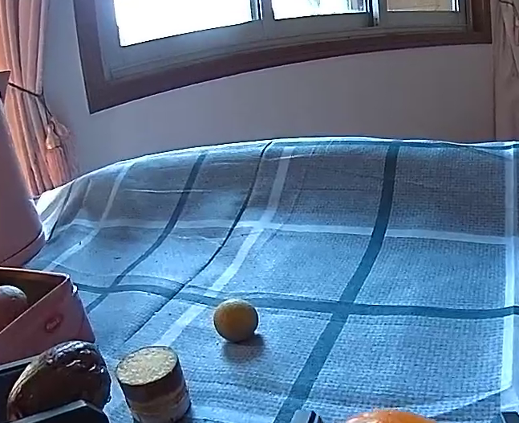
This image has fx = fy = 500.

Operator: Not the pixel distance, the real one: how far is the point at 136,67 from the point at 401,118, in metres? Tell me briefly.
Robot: Somewhere around 1.081 meters.
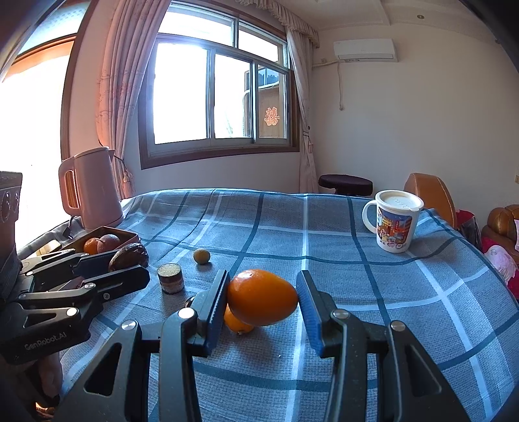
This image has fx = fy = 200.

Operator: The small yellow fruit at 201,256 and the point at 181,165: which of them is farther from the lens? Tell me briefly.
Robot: It's the point at 181,165.
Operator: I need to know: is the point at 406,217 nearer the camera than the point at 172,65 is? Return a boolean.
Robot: true
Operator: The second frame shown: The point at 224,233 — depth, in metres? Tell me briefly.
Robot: I'd say 0.394 meters.
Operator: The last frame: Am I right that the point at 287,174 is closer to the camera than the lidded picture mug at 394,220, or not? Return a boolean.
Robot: false
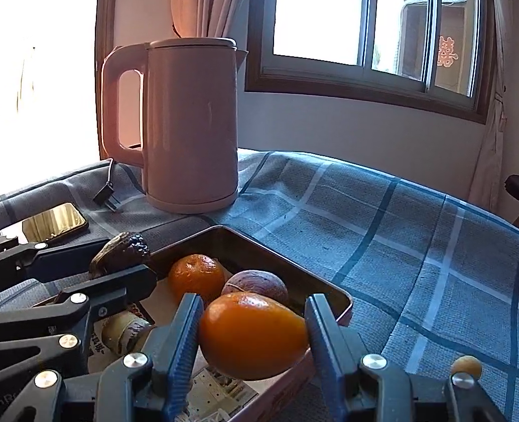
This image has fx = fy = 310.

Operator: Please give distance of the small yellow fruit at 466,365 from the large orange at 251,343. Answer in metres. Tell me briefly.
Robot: Somewhere around 0.200 meters.
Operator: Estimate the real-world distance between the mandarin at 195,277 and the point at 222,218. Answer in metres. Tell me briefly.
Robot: About 0.165 meters.
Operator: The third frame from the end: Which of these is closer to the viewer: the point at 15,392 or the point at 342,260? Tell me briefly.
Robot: Pretty sure it's the point at 15,392.
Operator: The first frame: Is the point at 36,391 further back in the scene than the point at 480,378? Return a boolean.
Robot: false
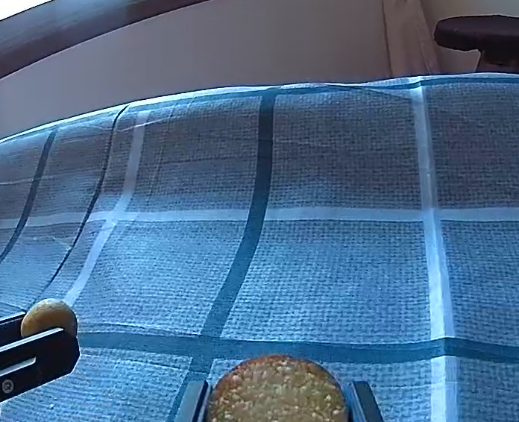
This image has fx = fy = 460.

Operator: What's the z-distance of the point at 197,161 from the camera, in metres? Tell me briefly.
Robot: Maybe 0.322 meters.
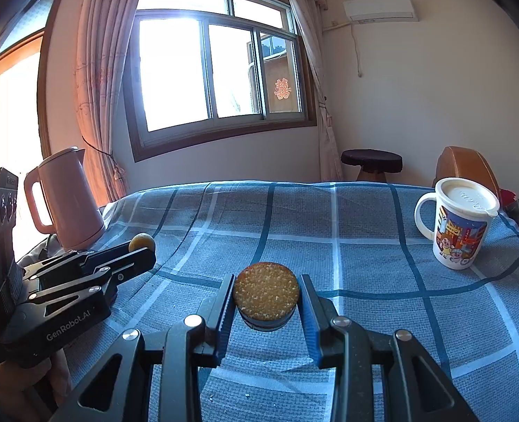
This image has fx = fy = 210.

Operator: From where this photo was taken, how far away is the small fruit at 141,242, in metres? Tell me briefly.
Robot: That's 0.160 meters.
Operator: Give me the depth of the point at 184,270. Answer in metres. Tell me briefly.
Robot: The camera is 0.270 meters from the point at 184,270.
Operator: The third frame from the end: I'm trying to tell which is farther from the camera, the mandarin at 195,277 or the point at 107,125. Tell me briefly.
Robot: The point at 107,125 is the farther one.
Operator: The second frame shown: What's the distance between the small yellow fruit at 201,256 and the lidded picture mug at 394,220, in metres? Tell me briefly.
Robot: About 0.328 meters.
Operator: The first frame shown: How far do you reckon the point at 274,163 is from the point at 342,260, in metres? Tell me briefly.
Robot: Straight line: 0.154 meters.
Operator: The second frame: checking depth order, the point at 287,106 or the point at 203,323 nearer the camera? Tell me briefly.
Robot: The point at 203,323 is in front.
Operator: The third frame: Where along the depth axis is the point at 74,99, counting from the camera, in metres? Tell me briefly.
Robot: Estimated at 0.919 meters.
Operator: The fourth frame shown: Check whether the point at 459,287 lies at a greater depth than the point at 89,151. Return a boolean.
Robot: false
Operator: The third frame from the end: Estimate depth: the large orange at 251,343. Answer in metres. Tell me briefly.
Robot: I'd say 0.096 meters.
